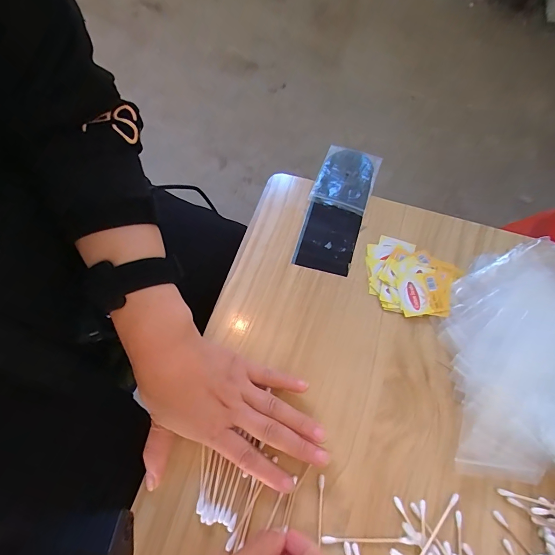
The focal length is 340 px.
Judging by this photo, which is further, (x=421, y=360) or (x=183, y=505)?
(x=421, y=360)

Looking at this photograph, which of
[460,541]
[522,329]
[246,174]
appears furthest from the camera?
[246,174]

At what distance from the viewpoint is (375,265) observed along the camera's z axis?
1.167 ft

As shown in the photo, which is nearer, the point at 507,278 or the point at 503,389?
the point at 503,389

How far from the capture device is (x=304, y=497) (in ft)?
0.89

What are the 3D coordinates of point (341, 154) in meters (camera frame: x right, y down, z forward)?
(0.082, -0.157, 0.431)

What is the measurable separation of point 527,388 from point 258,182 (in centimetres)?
91.7

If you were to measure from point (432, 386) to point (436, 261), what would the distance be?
130 millimetres

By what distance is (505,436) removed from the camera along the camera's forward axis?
0.27 m

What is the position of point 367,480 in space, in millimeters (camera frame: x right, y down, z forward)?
(73, 165, 275)

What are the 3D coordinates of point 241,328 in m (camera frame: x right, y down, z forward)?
(-0.034, 0.049, 0.326)

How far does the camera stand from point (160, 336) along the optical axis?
249mm

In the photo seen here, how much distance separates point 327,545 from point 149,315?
0.22m

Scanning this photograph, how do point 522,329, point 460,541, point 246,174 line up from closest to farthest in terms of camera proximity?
1. point 460,541
2. point 522,329
3. point 246,174

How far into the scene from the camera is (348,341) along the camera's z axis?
318mm

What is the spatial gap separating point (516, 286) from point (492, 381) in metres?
0.09

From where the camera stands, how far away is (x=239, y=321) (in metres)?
0.33

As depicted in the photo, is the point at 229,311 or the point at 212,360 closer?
the point at 212,360

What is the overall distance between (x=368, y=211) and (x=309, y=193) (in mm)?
71

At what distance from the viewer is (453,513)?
266 mm

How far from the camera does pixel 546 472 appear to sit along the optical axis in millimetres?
279

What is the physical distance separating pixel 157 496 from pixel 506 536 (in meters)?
0.27

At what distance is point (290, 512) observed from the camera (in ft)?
0.87
